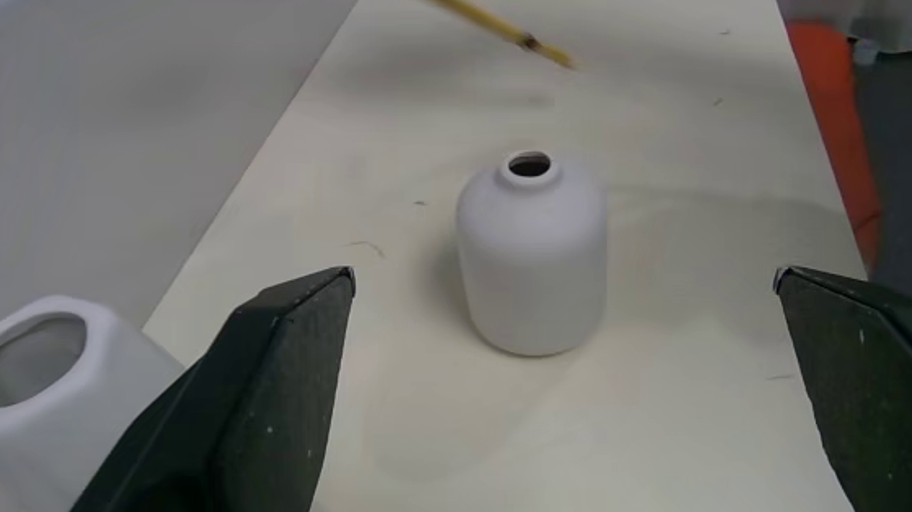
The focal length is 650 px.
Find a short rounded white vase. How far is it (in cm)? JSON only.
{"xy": [532, 253], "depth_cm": 25.6}
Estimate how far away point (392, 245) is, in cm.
36.0
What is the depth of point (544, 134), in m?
0.42
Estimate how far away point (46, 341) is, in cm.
16.4
